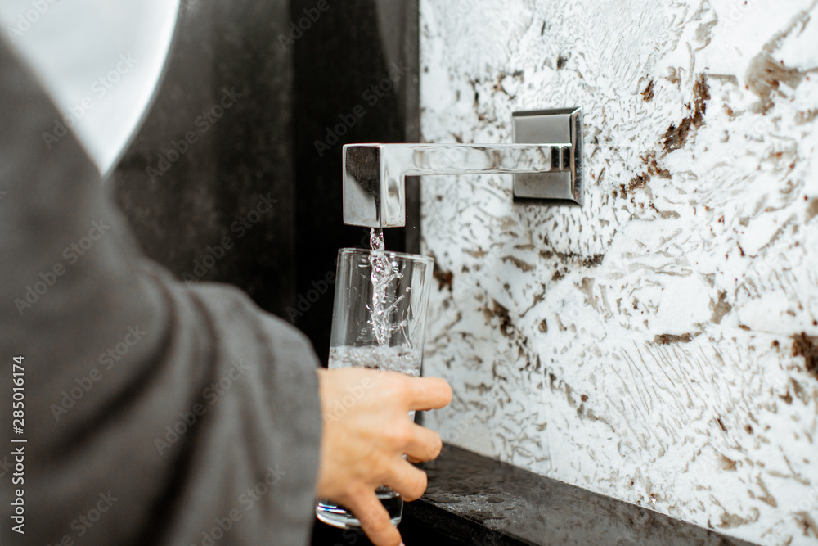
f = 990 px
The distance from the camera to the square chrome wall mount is 640 mm.
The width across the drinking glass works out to 55 mm.
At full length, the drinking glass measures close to 171 mm.
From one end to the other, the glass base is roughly 54 mm.
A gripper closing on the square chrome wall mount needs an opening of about 62 mm.
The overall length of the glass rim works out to 60 mm.
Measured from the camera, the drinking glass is 616 mm away.
